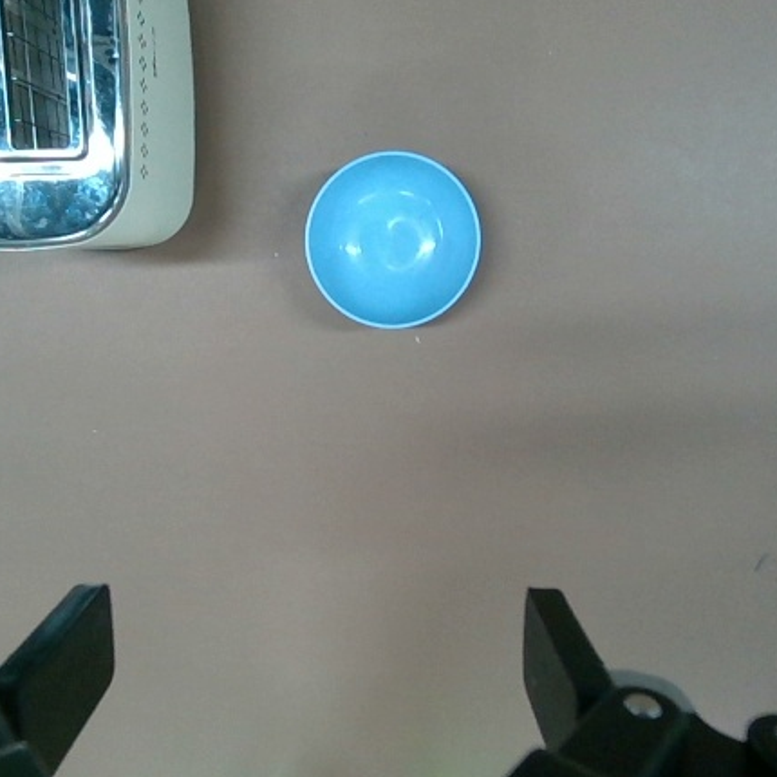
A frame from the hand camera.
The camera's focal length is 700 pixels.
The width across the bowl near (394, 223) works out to fourteen centimetres.
